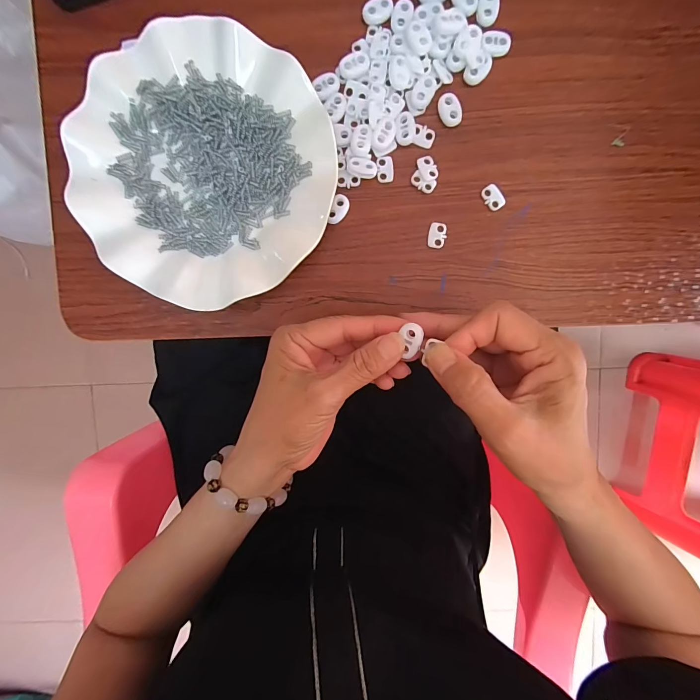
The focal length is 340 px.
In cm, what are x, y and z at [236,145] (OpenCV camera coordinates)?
(-8.3, -14.9, 25.2)

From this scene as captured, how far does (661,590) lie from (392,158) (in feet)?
1.195

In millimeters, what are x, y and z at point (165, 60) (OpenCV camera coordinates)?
(-129, -203, 244)

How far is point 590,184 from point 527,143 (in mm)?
57

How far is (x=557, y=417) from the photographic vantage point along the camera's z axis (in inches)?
6.93

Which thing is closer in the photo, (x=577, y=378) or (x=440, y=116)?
(x=577, y=378)

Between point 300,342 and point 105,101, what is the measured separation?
22.2 centimetres

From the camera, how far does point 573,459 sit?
18.3 cm

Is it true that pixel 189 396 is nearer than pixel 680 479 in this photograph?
Yes

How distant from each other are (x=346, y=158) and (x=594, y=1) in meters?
0.213

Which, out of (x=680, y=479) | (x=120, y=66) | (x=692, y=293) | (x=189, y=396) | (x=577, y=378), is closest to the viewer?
(x=577, y=378)

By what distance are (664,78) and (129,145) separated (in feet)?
1.313

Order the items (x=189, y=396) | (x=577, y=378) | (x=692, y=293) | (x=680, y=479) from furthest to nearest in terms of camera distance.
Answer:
(x=680, y=479) → (x=189, y=396) → (x=692, y=293) → (x=577, y=378)

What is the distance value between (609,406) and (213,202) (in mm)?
895

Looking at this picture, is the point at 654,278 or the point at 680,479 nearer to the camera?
the point at 654,278

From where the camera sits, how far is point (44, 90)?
0.266m

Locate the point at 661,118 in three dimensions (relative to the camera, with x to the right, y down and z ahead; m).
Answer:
(0.235, -0.175, 0.258)

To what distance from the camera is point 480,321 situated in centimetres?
19.3

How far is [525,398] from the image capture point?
0.607ft

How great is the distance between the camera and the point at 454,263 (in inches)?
10.41

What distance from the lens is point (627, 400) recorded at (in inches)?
30.86

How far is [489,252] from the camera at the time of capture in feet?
0.862

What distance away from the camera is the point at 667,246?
0.864ft
